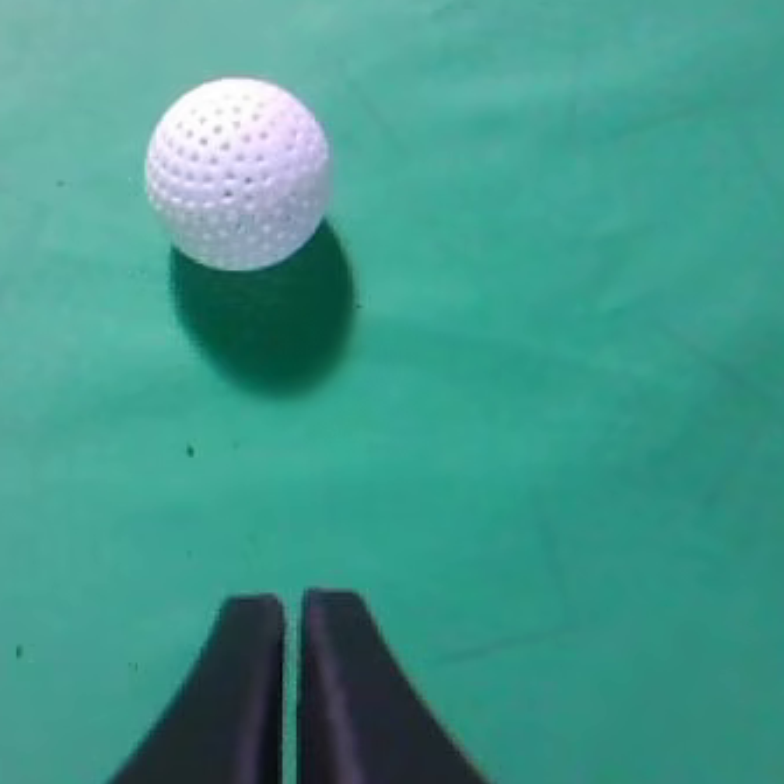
- The gripper must shift which way to line up with the ball, left or right?
- Left.
- Vertically, in the tool's frame, how far is it from the tool tip's line to the ball?
- Up: 3.3 cm.
- Determine if the end effector, advanced 8 cm along its pointing direction, would still be short of the ball. Write 1 for yes and 0 for no.
- 1
